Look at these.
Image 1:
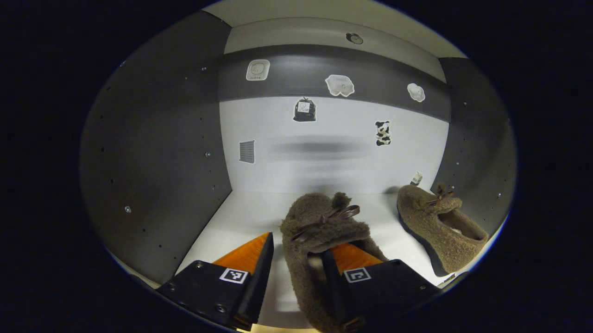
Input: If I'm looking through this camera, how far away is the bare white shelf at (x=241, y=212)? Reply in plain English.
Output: Roughly 233 millimetres.
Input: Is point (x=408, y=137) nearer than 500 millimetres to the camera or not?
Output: Yep
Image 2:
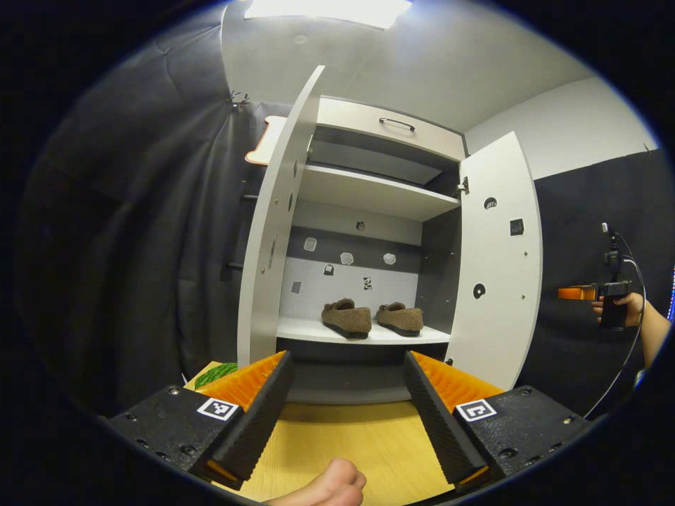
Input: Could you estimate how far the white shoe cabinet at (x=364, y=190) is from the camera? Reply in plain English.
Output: Maybe 608 millimetres.
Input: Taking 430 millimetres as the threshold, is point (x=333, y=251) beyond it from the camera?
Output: Yep
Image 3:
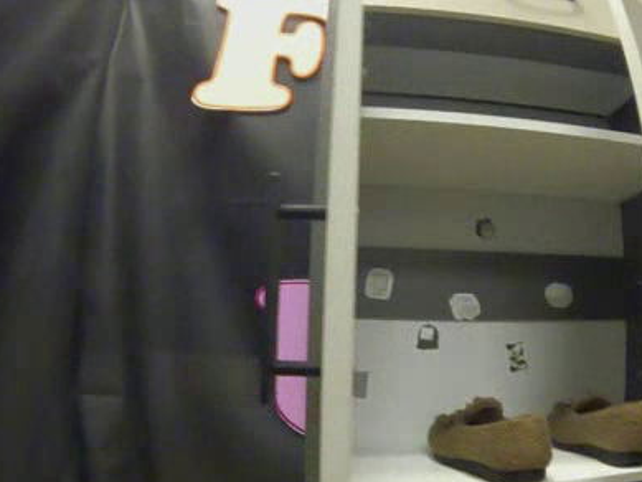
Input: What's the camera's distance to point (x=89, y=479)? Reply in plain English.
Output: It's 699 millimetres away.
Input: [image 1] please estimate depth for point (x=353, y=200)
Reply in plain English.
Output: The camera is 268 millimetres from point (x=353, y=200).
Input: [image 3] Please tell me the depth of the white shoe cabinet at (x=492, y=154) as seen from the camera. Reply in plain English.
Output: The depth is 646 millimetres.
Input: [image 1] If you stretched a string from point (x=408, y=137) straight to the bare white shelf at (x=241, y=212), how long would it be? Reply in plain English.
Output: Around 342 millimetres, point to point.
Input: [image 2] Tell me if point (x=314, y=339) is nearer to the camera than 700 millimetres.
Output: Yep
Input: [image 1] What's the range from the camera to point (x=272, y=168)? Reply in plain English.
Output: The depth is 261 millimetres.
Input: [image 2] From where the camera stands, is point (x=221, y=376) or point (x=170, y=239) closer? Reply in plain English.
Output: Point (x=221, y=376) sits closer.
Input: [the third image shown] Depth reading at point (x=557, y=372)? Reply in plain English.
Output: Looks like 728 millimetres.
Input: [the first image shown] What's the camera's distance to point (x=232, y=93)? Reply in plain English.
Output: 193 millimetres, roughly.
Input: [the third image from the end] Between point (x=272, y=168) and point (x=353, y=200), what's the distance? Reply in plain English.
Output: Best guess: 169 millimetres.
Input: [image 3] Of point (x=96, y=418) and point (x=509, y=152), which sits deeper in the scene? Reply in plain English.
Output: It would be point (x=96, y=418).
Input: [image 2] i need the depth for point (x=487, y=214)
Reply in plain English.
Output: About 442 millimetres from the camera.
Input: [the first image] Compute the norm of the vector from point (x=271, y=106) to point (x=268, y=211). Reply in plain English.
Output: Estimated: 194 millimetres.
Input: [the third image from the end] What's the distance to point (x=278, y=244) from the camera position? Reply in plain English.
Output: Maybe 172 millimetres.
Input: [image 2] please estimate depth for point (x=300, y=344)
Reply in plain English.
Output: Around 678 millimetres.
